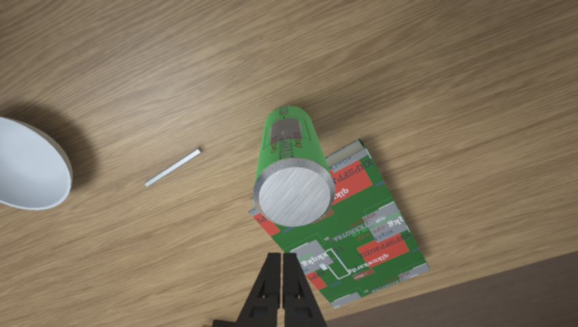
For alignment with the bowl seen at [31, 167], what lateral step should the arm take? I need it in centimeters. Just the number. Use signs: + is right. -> -28.7
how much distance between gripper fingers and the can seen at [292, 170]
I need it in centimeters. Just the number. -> 5.5
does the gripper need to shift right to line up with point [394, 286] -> Yes.
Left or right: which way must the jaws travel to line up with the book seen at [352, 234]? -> right
